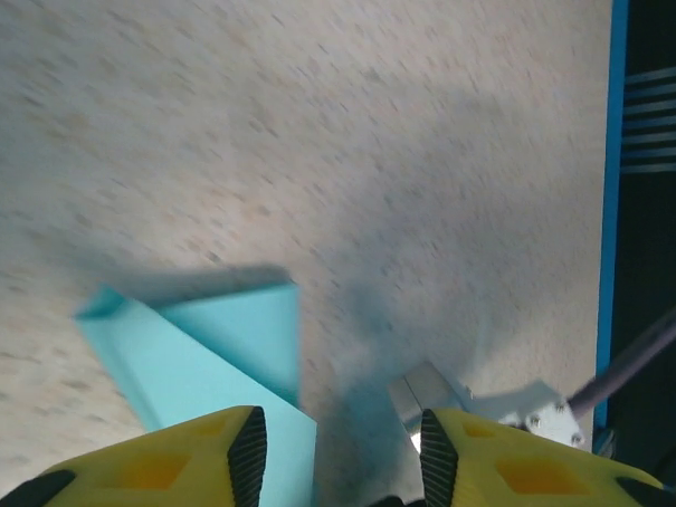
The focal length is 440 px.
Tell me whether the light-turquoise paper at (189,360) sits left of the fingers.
Yes.
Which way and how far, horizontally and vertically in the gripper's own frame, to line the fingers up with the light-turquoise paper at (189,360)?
Move the gripper 56 millimeters left and 28 millimeters down.
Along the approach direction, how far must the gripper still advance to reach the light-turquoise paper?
The light-turquoise paper: 55 millimeters.
